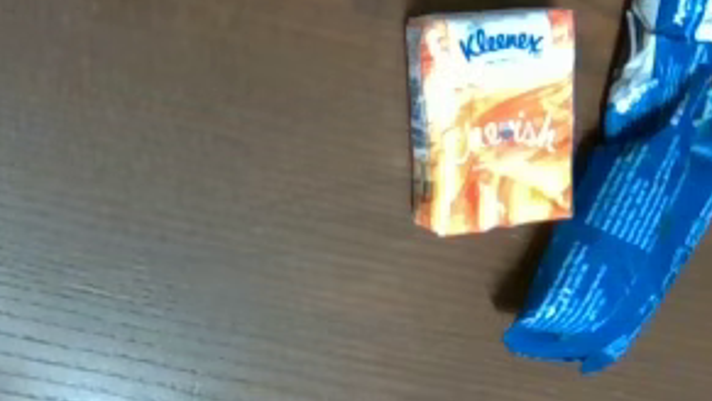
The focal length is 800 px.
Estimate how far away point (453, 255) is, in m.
0.308
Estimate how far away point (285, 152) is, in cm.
28.6
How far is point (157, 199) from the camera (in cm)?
28.1
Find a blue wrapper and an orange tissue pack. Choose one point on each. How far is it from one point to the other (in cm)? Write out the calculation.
Blue wrapper: pixel (652, 118), depth ≈ 28.7 cm
Orange tissue pack: pixel (490, 118), depth ≈ 26.5 cm
Difference in the image plane ≈ 6.5 cm
Depth difference = 28.7 − 26.5 = 2.2 cm
Distance = √(difference in the image plane² + depth difference²) = √(6.5² + 2.2²) = 6.9 cm
